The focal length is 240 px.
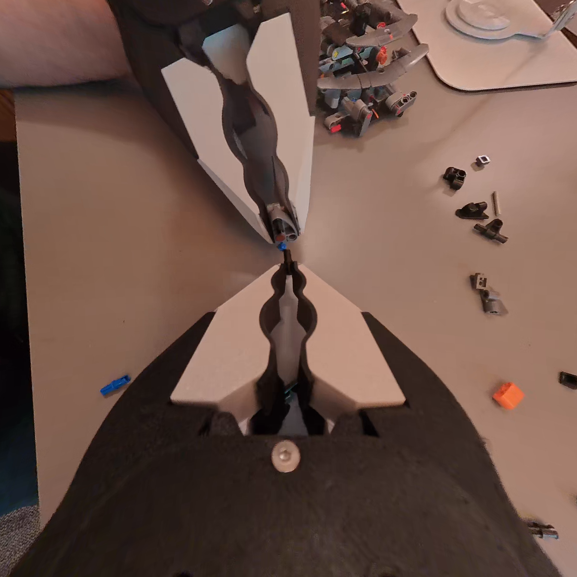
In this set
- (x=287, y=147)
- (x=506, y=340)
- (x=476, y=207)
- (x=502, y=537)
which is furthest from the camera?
(x=476, y=207)

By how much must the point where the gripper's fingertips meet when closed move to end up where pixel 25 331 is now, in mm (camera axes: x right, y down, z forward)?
(-213, 50, 43)

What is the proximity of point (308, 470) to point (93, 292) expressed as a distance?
0.188 metres

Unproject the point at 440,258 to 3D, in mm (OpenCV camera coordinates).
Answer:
(115, -23, 183)

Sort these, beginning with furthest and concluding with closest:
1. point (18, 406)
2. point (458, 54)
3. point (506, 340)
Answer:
point (458, 54) → point (18, 406) → point (506, 340)

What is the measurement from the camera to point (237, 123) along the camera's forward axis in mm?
160

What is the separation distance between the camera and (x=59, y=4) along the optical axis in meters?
0.183

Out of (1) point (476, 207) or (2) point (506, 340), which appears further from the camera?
(1) point (476, 207)

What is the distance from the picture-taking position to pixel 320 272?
0.584 feet

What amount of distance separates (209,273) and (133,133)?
16.0 cm

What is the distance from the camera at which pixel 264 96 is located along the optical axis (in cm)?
12.3

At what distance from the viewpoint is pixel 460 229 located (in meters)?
0.192

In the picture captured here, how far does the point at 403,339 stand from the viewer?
6.39 inches

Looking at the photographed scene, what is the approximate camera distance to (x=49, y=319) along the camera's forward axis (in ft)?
0.531

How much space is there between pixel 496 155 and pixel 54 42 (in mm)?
390

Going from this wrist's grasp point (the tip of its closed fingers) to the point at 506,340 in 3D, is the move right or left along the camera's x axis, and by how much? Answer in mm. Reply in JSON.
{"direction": "right", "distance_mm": 146}

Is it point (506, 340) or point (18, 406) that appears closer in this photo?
point (506, 340)

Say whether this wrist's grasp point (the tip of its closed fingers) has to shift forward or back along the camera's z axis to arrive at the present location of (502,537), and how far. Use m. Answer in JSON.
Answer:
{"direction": "back", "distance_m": 0.113}

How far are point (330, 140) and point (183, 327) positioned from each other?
0.669ft

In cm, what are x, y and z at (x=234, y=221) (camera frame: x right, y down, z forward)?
(-4.3, -5.3, 19.1)

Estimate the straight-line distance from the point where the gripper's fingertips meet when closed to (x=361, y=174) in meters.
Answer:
0.119

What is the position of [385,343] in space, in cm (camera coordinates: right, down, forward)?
(3.3, 1.8, 8.2)

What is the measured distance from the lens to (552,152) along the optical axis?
0.727 feet

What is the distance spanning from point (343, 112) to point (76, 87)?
0.262 meters

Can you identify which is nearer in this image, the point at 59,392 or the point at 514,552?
the point at 514,552

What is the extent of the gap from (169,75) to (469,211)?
8.61 inches

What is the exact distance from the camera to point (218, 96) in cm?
12.3
